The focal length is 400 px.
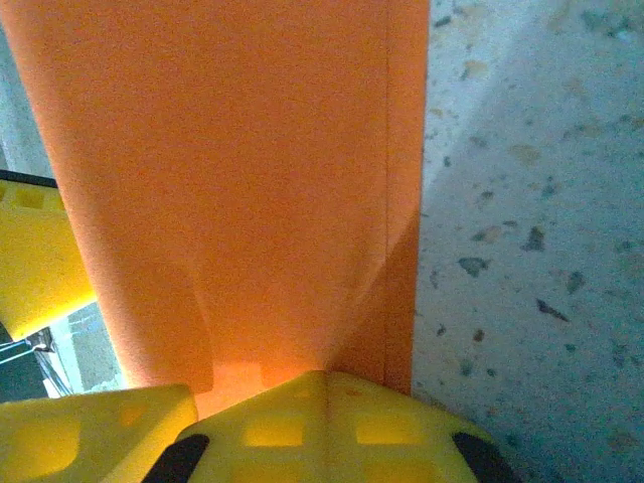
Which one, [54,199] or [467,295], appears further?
[54,199]

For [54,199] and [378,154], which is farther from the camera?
[54,199]

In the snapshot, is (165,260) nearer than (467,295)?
No

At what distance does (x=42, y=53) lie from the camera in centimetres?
7.6

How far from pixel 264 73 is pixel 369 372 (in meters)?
0.06

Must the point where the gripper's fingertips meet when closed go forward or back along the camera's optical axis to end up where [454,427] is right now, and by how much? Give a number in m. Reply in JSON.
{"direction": "back", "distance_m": 0.028}

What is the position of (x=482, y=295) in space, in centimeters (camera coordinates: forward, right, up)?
(6.0, 2.4, -0.8)

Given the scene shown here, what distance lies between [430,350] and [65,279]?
12.1 centimetres

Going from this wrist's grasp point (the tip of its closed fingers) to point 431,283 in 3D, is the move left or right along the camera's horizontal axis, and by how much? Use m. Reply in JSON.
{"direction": "right", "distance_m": 0.017}

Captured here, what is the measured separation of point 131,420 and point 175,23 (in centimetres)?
7.5

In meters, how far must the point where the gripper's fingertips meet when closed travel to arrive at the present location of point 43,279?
0.10

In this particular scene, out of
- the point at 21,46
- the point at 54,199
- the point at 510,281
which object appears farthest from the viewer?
the point at 54,199

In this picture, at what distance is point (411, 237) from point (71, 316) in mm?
323

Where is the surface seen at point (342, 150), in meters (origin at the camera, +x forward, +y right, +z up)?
(0.067, 0.003, 0.016)

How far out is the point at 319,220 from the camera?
74mm

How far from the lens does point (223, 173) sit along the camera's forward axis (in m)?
0.08

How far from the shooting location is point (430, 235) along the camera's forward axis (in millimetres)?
64

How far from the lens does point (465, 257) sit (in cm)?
6.0

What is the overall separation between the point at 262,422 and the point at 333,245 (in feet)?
0.11

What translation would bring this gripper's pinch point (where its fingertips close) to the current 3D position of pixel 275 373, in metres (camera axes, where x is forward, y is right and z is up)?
(0.002, -0.013, 0.004)

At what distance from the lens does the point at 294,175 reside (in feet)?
0.24

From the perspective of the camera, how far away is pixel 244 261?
0.280 ft

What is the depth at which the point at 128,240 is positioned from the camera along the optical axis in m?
0.09

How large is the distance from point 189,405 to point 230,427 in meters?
0.02

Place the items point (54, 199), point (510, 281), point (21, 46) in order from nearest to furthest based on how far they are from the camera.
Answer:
point (510, 281) → point (21, 46) → point (54, 199)

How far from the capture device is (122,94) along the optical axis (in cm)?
7.6

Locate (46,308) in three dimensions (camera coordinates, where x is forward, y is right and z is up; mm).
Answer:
(133, -94, -21)
